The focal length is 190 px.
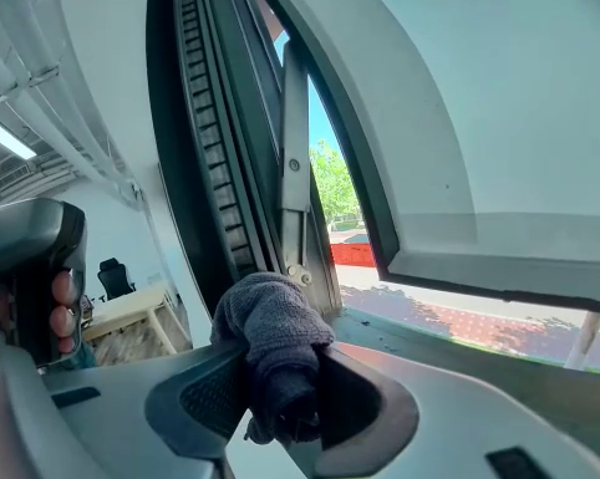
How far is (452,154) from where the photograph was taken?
0.506 feet

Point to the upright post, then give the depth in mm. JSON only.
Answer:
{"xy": [218, 151], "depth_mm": 143}

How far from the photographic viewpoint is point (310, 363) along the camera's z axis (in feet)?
0.253

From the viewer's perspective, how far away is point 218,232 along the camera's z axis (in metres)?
0.149

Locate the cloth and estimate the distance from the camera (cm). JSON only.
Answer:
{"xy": [271, 325], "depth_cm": 8.3}

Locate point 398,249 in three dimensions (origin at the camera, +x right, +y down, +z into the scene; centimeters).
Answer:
(12.7, 1.2, 22.7)

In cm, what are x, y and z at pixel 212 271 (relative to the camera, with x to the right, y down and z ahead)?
(-7.6, 2.8, 15.2)

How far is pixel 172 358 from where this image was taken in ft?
0.204

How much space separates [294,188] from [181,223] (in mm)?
105

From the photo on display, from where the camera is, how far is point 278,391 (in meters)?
0.069

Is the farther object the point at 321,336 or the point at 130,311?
the point at 130,311

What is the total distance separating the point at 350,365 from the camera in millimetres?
69

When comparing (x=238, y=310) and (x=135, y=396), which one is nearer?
(x=135, y=396)

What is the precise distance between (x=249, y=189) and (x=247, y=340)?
0.389 feet

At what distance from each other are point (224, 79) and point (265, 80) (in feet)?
0.162

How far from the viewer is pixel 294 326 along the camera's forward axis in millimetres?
84

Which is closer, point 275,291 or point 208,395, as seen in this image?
point 208,395

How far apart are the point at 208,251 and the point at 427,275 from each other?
0.741 feet

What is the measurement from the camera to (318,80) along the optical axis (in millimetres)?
175
